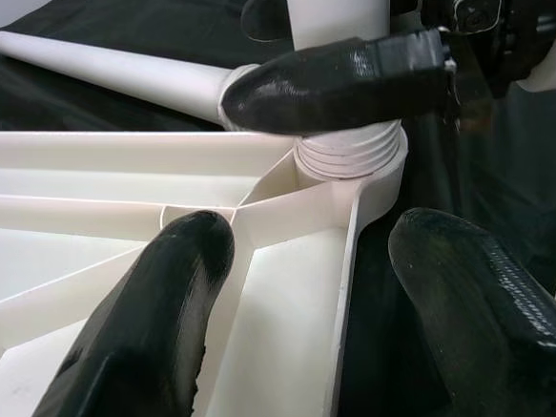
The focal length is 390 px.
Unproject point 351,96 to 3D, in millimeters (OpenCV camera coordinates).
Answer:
(21, -32, 110)

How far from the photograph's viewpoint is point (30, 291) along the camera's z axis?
182mm

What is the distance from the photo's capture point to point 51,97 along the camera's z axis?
0.36 meters

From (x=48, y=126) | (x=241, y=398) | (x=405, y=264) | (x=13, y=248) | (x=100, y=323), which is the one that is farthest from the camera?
(x=48, y=126)

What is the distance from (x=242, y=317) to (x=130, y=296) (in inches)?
4.62

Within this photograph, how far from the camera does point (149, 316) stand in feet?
0.20

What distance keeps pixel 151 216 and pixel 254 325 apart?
7.9 cm

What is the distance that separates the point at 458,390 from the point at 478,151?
0.648 feet

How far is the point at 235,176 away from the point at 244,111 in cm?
10.6

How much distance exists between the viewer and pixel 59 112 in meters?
0.34

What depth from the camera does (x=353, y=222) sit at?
174mm

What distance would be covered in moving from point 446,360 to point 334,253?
0.11 metres

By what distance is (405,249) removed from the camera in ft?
0.31

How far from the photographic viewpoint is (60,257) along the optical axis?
0.22m

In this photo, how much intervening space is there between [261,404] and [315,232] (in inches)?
3.21

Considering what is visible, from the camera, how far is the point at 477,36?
0.11m

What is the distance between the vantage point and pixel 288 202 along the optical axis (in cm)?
18.4

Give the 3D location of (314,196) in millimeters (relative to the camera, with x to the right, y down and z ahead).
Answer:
(17, -6, 183)

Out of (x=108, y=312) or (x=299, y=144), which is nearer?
(x=108, y=312)

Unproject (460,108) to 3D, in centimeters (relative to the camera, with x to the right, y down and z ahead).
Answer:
(5.1, -2.8, 10.7)

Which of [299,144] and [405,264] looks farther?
[299,144]

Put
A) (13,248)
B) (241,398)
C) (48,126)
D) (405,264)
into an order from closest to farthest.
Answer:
(405,264), (241,398), (13,248), (48,126)
